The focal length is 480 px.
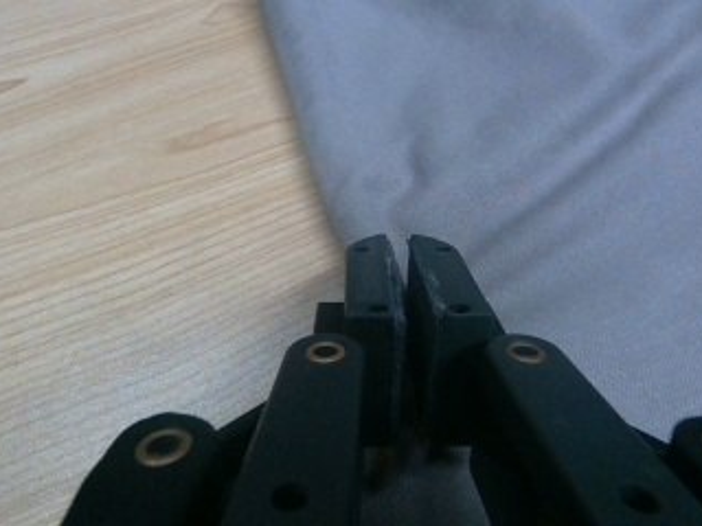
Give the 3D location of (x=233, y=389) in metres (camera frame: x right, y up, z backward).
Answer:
(-0.026, -0.028, -0.106)

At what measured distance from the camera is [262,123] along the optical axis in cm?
14.7

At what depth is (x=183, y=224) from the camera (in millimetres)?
128

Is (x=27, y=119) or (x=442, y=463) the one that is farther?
(x=27, y=119)

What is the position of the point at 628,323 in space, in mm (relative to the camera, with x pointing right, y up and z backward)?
(65, -14, -111)

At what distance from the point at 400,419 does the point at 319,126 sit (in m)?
0.09

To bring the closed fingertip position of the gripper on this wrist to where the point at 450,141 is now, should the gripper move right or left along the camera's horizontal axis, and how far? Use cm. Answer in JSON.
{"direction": "right", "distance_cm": 1.9}

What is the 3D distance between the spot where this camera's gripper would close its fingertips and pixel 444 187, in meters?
0.04

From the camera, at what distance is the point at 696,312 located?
11.2cm

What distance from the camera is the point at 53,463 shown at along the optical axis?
9.8cm

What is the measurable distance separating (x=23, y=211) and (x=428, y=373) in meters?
0.12

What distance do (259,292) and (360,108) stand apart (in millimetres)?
68

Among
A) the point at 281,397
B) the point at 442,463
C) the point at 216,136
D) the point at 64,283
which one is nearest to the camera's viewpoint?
the point at 281,397

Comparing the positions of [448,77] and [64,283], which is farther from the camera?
[448,77]

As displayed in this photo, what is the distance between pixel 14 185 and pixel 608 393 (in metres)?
0.17

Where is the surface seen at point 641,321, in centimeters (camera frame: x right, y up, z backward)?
(6.8, -1.4, -11.1)

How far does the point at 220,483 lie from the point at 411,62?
0.14 m

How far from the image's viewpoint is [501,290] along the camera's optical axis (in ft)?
0.38

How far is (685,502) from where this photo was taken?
46mm

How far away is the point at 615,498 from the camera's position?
4.7cm

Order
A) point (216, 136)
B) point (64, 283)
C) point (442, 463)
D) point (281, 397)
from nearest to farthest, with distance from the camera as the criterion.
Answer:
point (281, 397)
point (442, 463)
point (64, 283)
point (216, 136)

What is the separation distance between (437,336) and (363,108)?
9.4cm

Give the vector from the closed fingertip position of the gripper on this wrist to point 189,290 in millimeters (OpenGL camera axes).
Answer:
(-50, 1, -5)

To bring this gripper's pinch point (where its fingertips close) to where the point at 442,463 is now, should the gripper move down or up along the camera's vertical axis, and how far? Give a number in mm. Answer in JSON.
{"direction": "down", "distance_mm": 28}

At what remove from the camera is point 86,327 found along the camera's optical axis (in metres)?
0.11

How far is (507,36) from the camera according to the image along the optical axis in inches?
6.41

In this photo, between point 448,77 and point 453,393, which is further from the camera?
point 448,77
